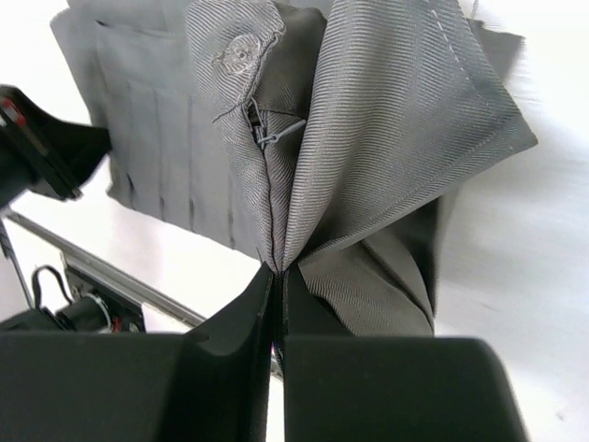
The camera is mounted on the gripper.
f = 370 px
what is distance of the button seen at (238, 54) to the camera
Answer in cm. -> 12.8
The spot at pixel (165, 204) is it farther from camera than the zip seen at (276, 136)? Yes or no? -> Yes
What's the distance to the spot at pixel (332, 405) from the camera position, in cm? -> 3.1
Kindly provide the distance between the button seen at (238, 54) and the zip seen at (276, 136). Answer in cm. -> 3.1
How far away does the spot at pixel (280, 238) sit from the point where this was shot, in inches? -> 5.1
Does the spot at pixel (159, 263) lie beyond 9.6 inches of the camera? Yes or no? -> Yes
